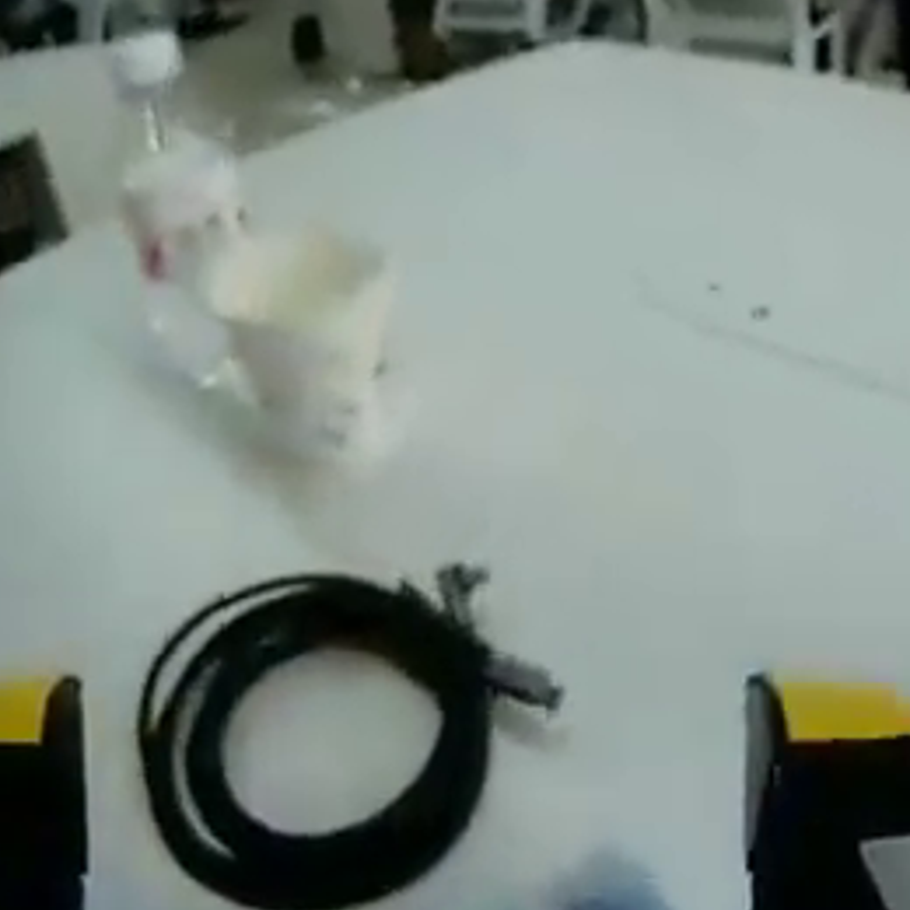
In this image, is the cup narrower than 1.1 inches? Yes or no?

no

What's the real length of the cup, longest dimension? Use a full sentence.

Along its longest axis, the cup measures 3.6 inches.

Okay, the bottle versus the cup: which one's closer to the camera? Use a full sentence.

In the depth comparison of the bottle and the cup, the closer one is the cup.

